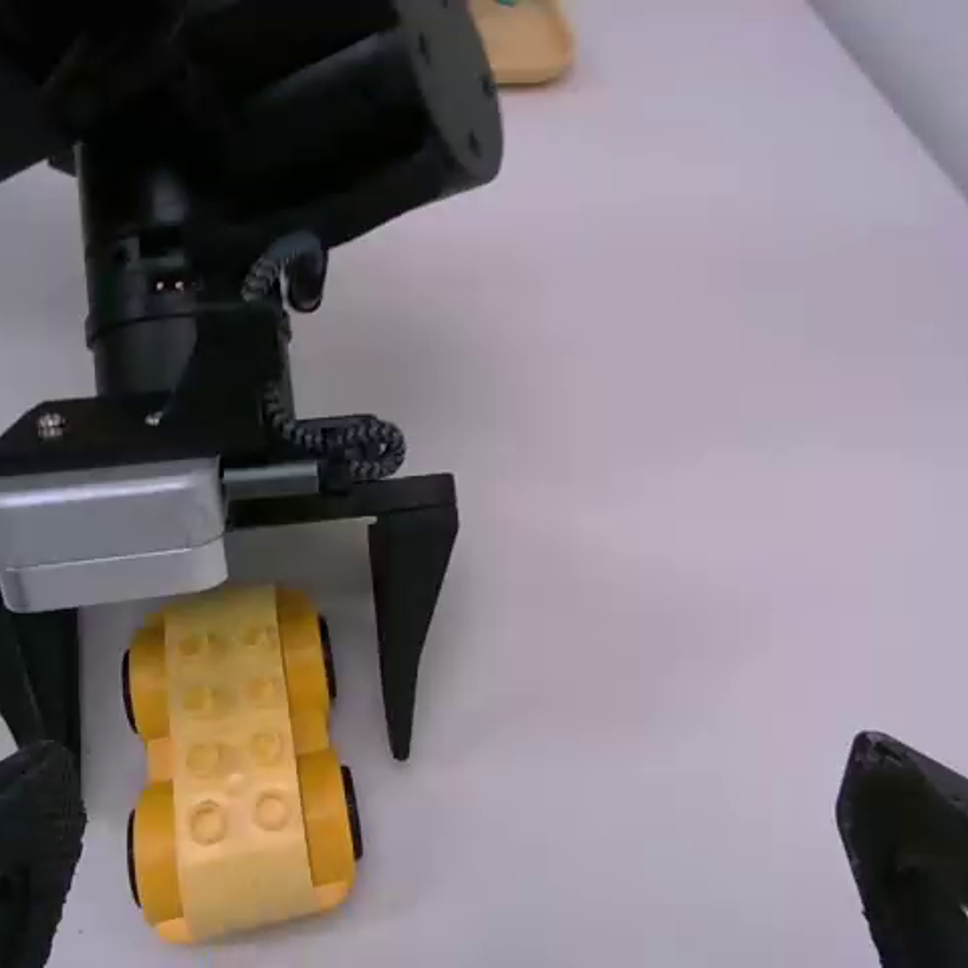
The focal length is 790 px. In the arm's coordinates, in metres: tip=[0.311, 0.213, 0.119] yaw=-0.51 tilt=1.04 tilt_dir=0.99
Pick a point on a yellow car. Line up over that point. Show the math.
Yellow car: at (230, 755)
Where the gripper would land: (395, 918)
Error right in the image ≈ -0.046 m
Error up in the image ≈ 0.034 m
Image right, in the arm's axes = (cos(yaw), sin(yaw)) = (cos(-0.51), sin(-0.51)) = (0.873, -0.488)
Image up, in the arm's axes = (-sin(yaw), cos(yaw)) = (0.488, 0.873)
Move = error right · image right + error up · image up = -0.046 · (0.873, -0.488) + 0.034 · (0.488, 0.873) = (-0.024, 0.052) m
Target = tip + move = (0.311, 0.213) + (-0.024, 0.052) = (0.287, 0.265) m
Length of the move = √((-0.024)² + 0.052²) = 0.057 m
Lined up to begin with (within 0.02 m)? 0.057 ≥ 0.02, so no
